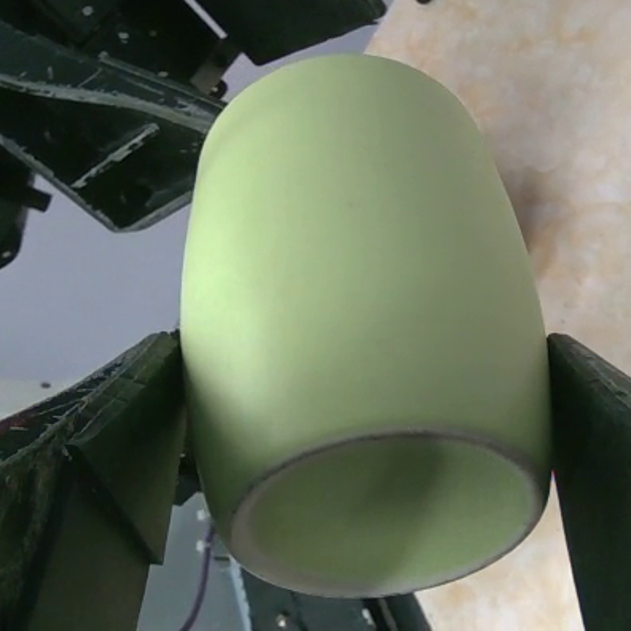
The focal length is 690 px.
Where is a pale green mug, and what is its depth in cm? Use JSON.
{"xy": [365, 335], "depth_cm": 10.8}
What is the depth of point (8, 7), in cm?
22.1
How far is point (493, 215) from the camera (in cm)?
13.4
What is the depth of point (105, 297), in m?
0.806
